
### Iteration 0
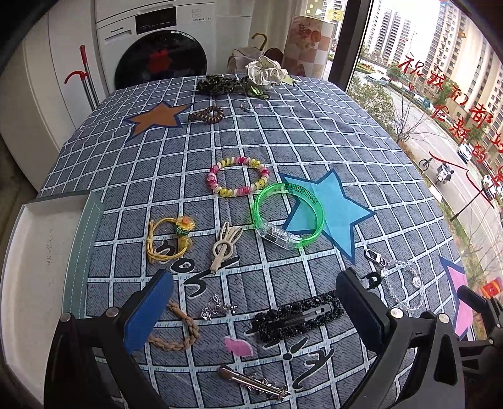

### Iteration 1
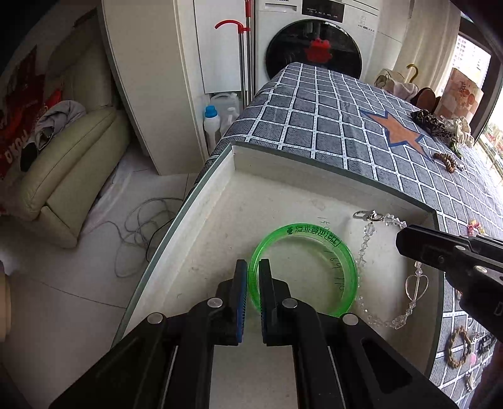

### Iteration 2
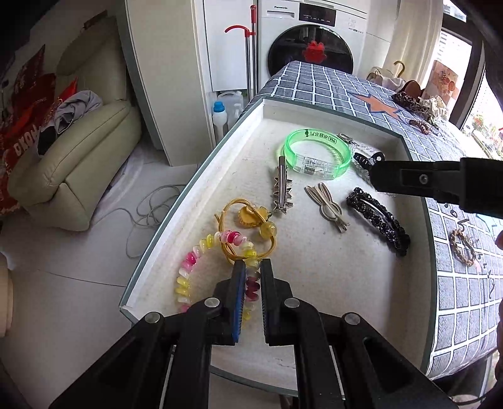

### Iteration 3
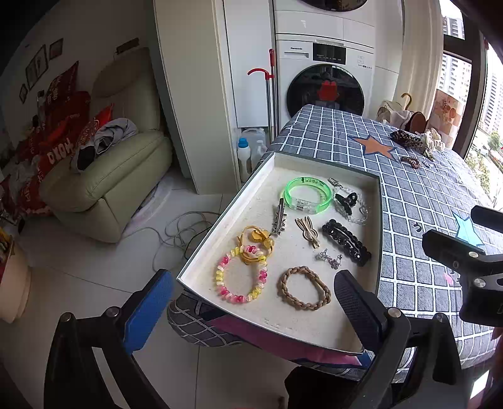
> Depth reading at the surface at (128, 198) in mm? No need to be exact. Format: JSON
{"value_mm": 803}
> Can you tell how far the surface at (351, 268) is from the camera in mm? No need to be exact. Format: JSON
{"value_mm": 221}
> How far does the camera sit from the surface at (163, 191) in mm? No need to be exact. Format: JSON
{"value_mm": 1219}
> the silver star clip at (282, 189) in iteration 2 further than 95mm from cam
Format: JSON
{"value": true}
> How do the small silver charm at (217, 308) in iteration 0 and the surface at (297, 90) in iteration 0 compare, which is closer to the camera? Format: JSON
{"value": "small silver charm at (217, 308) in iteration 0"}
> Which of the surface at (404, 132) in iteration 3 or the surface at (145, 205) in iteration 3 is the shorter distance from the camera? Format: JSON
{"value": "surface at (404, 132) in iteration 3"}
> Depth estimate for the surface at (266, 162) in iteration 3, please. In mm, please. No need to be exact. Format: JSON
{"value_mm": 345}
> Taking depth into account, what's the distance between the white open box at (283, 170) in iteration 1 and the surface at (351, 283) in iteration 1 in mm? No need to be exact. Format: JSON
{"value_mm": 110}
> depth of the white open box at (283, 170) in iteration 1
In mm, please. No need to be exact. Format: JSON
{"value_mm": 169}
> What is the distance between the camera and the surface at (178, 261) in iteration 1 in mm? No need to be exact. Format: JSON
{"value_mm": 134}
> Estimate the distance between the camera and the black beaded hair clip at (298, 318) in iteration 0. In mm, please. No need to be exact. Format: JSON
{"value_mm": 146}
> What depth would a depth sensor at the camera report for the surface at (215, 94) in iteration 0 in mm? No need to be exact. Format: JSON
{"value_mm": 358}
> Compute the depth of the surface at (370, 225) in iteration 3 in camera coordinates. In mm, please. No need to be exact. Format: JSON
{"value_mm": 259}
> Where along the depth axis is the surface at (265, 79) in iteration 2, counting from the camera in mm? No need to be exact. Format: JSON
{"value_mm": 884}
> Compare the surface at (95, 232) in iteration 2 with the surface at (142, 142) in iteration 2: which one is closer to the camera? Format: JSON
{"value": "surface at (95, 232) in iteration 2"}
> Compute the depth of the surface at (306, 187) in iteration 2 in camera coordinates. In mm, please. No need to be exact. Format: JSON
{"value_mm": 181}
